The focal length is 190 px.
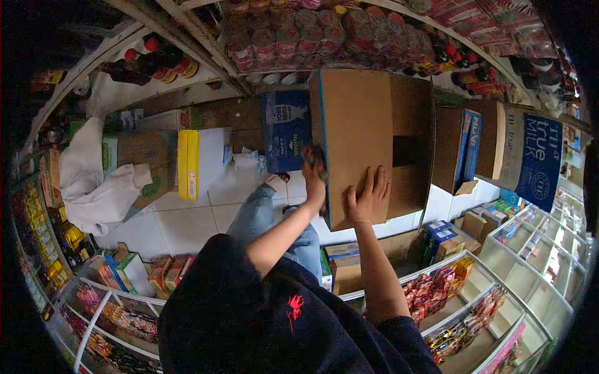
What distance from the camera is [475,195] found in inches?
55.74

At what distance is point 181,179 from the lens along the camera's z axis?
57.7 centimetres

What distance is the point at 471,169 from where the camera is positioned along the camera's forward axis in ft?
1.505

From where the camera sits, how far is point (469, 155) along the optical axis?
44.0cm

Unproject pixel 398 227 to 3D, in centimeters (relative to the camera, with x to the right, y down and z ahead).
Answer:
(71.3, 29.8, 132.1)

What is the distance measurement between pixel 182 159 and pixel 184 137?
0.078 metres

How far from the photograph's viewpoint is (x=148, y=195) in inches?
19.77

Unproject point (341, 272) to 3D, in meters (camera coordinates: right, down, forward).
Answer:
(0.218, 0.509, 1.077)

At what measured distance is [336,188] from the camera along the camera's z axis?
443 mm

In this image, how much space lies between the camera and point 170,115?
22.57 inches

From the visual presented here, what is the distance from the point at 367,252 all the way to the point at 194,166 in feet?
1.931

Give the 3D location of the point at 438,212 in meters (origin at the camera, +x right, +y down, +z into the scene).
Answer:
(1.189, 0.214, 1.407)

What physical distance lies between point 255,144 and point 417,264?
151.3cm

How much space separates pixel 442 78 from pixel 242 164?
1.038 meters

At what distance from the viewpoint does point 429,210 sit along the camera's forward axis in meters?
1.393

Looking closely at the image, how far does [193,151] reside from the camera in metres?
0.560
